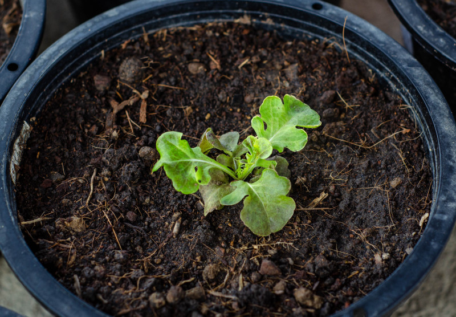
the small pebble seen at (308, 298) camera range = 322 mm
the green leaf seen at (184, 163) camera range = 340 mm
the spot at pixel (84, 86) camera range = 410 mm
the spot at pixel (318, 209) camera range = 364 mm
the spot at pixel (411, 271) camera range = 310 mm
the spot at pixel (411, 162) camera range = 375 mm
